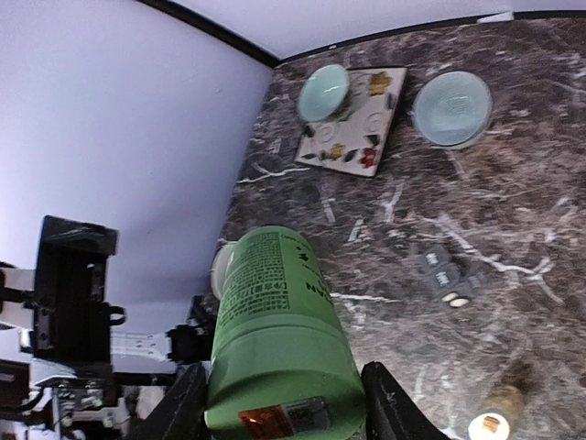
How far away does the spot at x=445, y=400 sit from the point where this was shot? Along the camera's viewing axis, the spot at x=445, y=400 is 31.4 cm out.
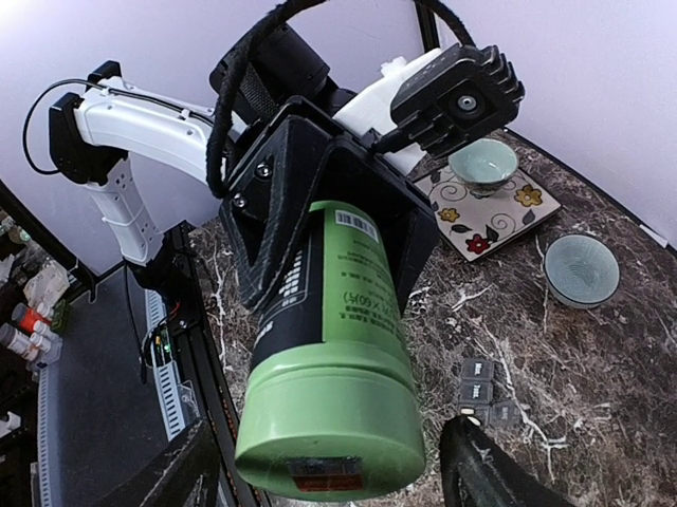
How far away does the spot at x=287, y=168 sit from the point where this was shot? Along the camera's viewing axis, the spot at x=287, y=168 is 13.6 cm out.
